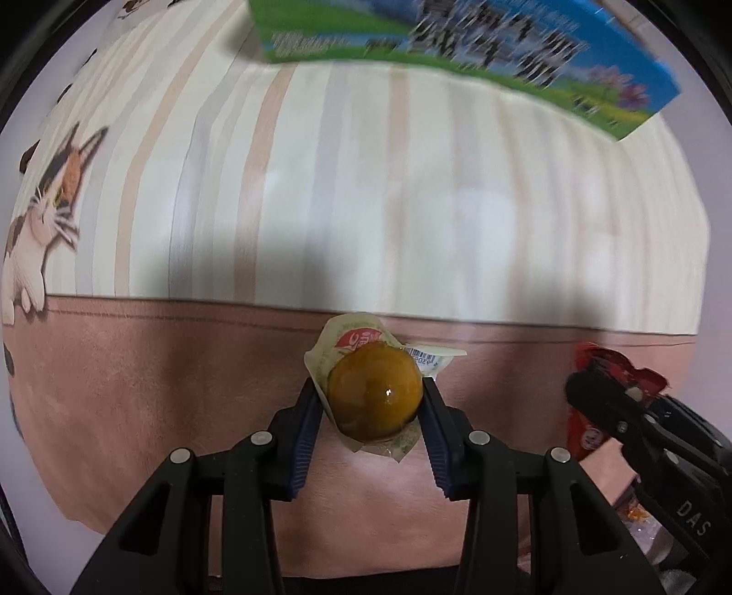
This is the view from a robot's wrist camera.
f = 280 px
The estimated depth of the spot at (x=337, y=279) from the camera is 16.5 cm.
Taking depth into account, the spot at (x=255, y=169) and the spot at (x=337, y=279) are 9.3 cm apart.
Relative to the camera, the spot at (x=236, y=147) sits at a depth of 15.4 cm.
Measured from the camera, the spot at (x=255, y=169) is 15.8 cm away.
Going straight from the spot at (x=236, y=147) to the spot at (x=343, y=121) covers 7.5 cm.
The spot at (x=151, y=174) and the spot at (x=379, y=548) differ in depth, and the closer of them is the spot at (x=151, y=174).
